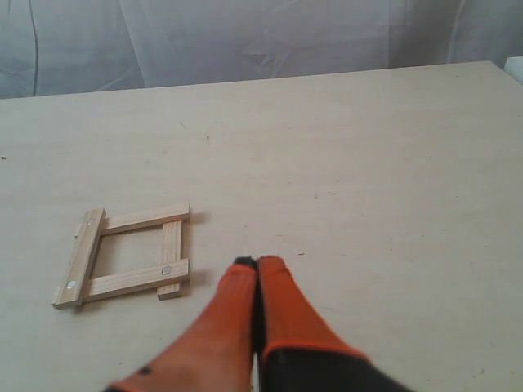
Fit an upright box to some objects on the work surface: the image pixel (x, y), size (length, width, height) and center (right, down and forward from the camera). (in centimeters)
wooden square frame: [77, 287]; [10.8, 10.5, 1.7]; [-11.5, 5.0, 36.5] cm

